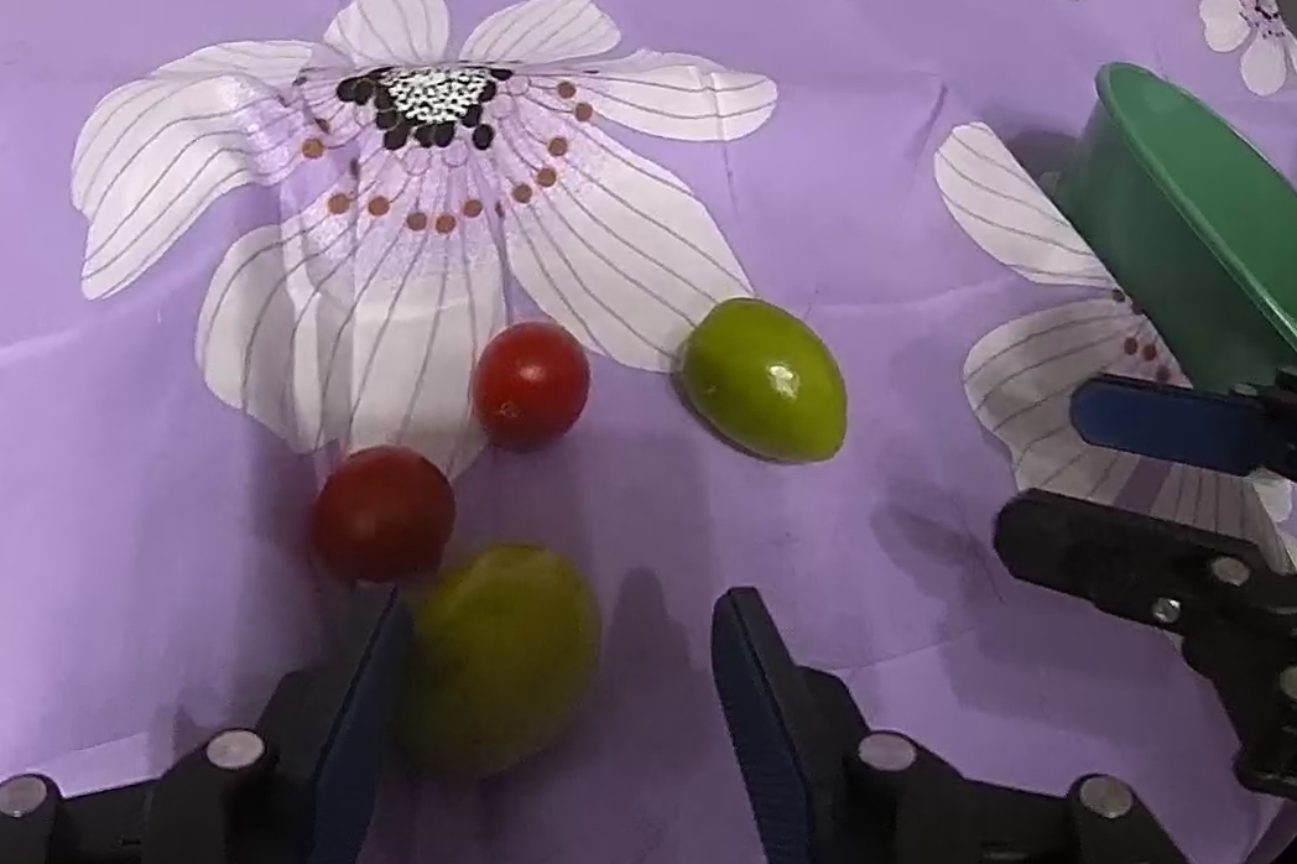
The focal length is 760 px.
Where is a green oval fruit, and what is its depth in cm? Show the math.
Location: (764, 397)
Edges: (693, 329), (843, 441)
Span in pixels = √((843 − 693)² + (441 − 329)²) = 187 px
Actual span ≈ 4.6 cm
Depth = focal length × actual span / span in pixels = 760 × 4.6 / 187 = 18.7 cm
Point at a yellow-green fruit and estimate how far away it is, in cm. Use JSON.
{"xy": [499, 669], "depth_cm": 12.0}
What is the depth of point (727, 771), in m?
0.14
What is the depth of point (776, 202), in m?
0.24
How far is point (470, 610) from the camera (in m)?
0.12
